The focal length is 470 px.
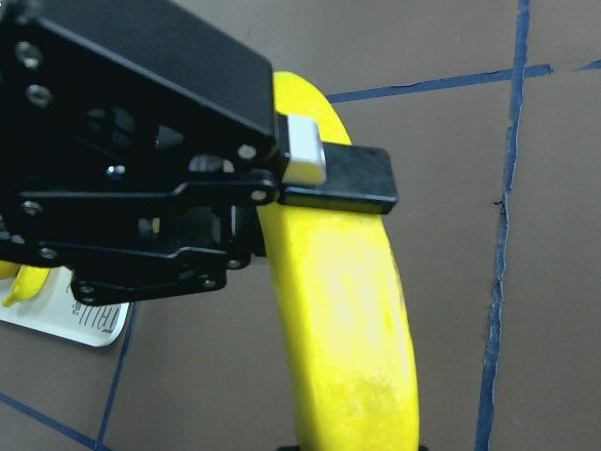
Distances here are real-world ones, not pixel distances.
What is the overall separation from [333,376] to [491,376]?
251 millimetres

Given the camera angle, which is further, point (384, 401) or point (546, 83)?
point (546, 83)

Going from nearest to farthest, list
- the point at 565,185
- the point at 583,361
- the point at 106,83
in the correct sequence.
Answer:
the point at 106,83 < the point at 583,361 < the point at 565,185

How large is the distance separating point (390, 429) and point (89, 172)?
105mm

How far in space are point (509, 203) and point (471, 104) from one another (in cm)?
9.6

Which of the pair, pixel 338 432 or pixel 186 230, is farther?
pixel 186 230

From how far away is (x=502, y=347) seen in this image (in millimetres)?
332

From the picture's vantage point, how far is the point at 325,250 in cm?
13.9

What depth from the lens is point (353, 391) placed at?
12.2cm

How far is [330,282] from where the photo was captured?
0.440 ft

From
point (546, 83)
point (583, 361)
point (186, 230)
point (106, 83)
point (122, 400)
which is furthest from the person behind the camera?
point (122, 400)

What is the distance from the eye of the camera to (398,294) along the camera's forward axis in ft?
0.450

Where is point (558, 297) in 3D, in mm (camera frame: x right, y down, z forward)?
(176, 49, 321)

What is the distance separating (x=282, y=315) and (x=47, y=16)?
0.092 meters

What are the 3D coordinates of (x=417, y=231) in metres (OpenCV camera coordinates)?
(0.097, 0.005, 0.391)

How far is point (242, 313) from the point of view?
0.469 meters

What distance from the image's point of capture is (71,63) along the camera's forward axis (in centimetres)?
10.5

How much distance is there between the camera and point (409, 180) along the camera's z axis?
40.9 centimetres

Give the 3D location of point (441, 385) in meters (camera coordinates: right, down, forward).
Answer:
(0.103, 0.118, 0.347)

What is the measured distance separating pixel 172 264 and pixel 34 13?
3.53 inches

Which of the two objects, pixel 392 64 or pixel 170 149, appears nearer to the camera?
pixel 170 149

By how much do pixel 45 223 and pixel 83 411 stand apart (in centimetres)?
49.7

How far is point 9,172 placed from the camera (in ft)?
0.425
